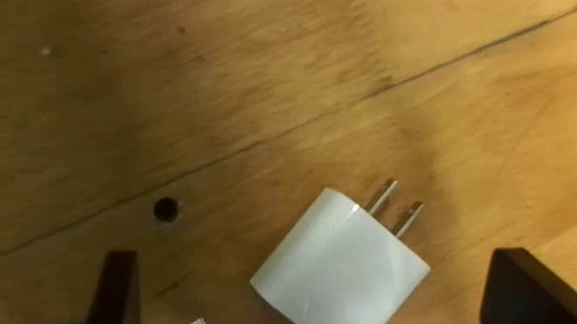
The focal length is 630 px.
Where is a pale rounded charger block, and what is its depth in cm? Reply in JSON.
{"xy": [340, 274], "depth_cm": 22.5}
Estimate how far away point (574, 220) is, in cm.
24.3
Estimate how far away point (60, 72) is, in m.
0.210
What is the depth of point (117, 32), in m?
0.210
